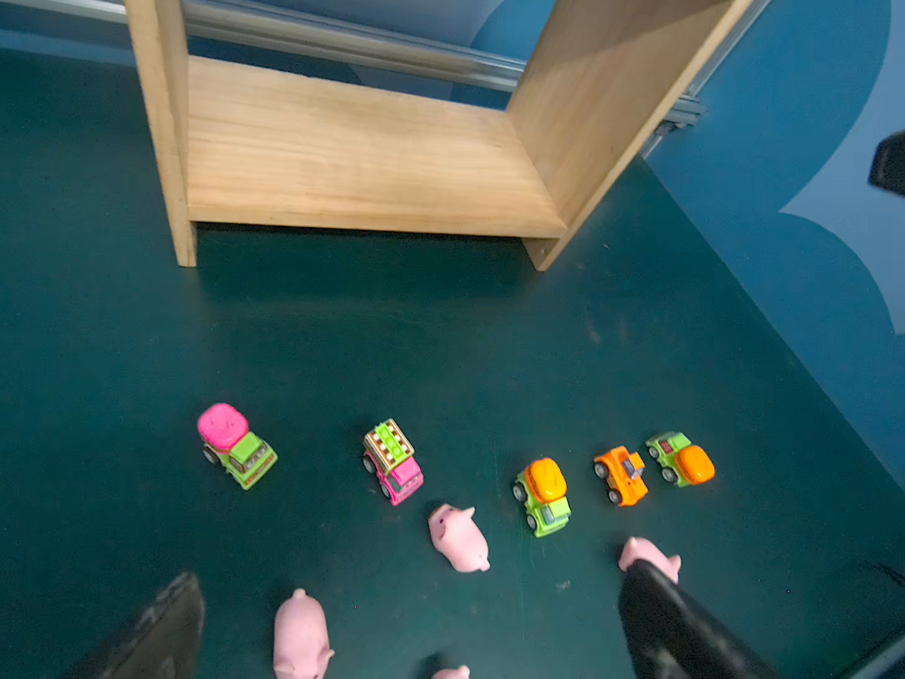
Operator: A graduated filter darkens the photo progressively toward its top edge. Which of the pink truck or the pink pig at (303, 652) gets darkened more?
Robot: the pink truck
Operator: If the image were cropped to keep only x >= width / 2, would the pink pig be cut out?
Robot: yes
